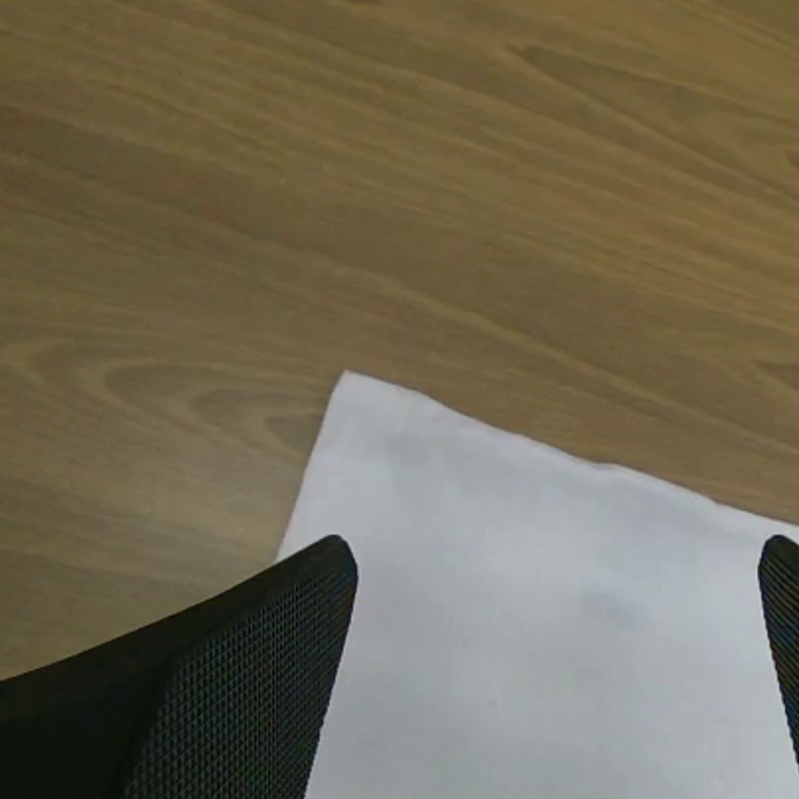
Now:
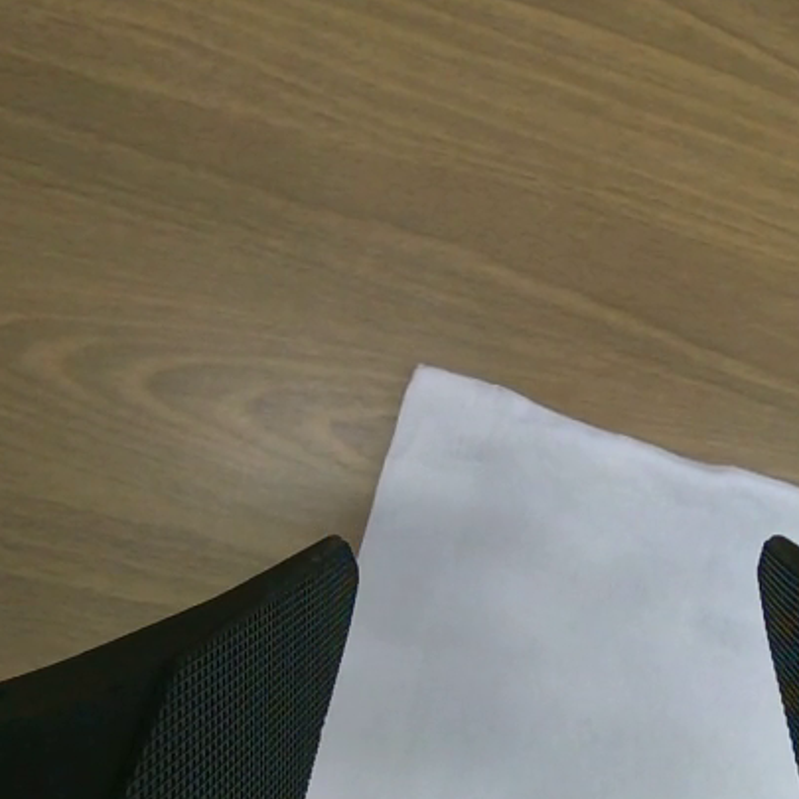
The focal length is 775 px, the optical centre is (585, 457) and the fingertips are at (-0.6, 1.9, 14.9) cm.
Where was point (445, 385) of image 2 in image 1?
[367, 388]
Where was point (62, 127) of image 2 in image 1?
[46, 165]
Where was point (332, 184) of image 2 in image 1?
[277, 220]
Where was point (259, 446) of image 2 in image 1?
[201, 436]
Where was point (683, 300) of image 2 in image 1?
[576, 326]
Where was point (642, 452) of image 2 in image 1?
[537, 450]
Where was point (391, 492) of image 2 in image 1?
[317, 478]
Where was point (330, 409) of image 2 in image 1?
[266, 406]
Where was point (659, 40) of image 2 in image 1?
[559, 114]
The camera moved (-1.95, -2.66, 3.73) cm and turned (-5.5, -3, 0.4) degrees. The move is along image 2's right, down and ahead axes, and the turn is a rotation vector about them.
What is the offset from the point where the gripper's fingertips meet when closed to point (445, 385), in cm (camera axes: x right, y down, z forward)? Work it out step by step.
Same point in image 1: (367, 388)
Lens distortion: small
Corrected for the turn = (367, 388) rotated by (5.5, 3, -0.4) degrees = (407, 315)
Parallax in y = 315 - 385 = -70 px
Pixels from centre = 315 - 457 = -142 px
Depth = (focal length × move down - pixels from centre × move ahead) / parallax = (775 × (-2.66) - (-142) × 3.73) / (-70) = (-2061.5 - (-529.66)) / (-70) = -1531.84 / (-70) = 21.9 cm
Right of the camera = (x - centre x) × depth / focal length = (445 - 585) × 21.9 / 775 = -4.0 cm
Down from the camera = (y - centre y) × depth / focal length = (385 - 457) × 21.9 / 775 = -2.0 cm
From the fingertips = (right, down, depth) - fingertips = (-4.0, -2.0, 21.9) - (-0.6, 1.9, 14.9) = (-3.4, -3.9, 7.0) cm
Would the fingertips close on that exact spot? no
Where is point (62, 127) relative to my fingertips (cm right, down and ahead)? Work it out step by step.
Same point in image 1: (46, 165)
Lens distortion: small
Corrected for the turn = (46, 165) rotated by (5.5, 3, -0.4) degrees = (81, 92)
Parallax in y = 92 - 127 = -35 px
Pixels from centre = 92 - 457 = -365 px
Depth = (focal length × move down - pixels from centre × move ahead) / parallax = (775 × (-2.66) - (-365) × 3.73) / (-35) = (-2061.5 - (-1361.45)) / (-35) = -700.05 / (-35) = 20.0 cm
Right of the camera ≈ -13.7 cm
Down from the camera ≈ -8.6 cm
From the fingertips = (right, down, depth) - fingertips = (-13.7, -8.6, 20.0) - (-0.6, 1.9, 14.9) = (-13.1, -10.5, 5.1) cm
Would the fingertips close on that exact spot? no
